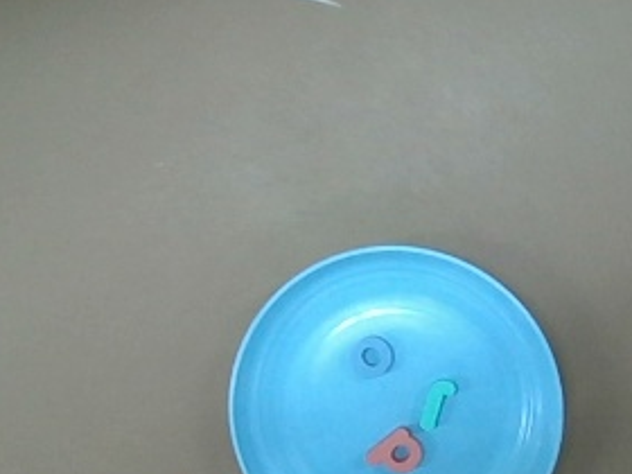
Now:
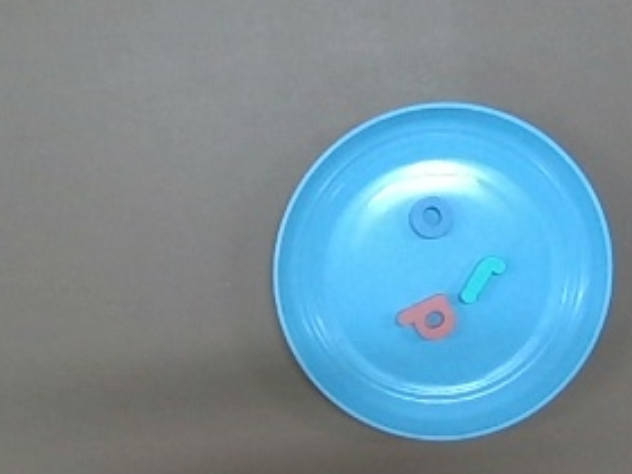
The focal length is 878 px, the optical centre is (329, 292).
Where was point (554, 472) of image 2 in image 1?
out of view
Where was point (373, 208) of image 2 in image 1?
[317, 359]
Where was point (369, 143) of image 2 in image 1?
[293, 304]
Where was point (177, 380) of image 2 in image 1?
out of view
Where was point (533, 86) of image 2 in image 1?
[439, 207]
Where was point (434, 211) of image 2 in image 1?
[373, 349]
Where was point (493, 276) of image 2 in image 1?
[448, 398]
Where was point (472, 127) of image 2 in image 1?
[386, 264]
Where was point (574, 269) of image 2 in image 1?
[524, 374]
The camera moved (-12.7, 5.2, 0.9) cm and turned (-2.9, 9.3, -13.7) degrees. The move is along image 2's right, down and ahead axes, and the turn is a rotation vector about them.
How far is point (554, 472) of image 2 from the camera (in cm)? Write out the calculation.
In image 1: out of view, so can't triangulate
Depth by eye: about 54.9 cm
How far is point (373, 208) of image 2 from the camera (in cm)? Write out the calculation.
In image 1: (317, 359)
Lens distortion: small
Without the rotation = (317, 359) rotated by (2.9, -9.3, 13.7) degrees = (164, 294)
Shift in x = 164 - 373 = -209 px
Pixels from centre = 164 - 329 = -165 px
Depth = (focal length * move right - pixels from centre * move ahead) / shift = (878 * (-12.7) - (-165) * 0.9) / (-209) = (-11150.6 - (-148.5)) / (-209) = -11002.1 / (-209) = 52.6 cm
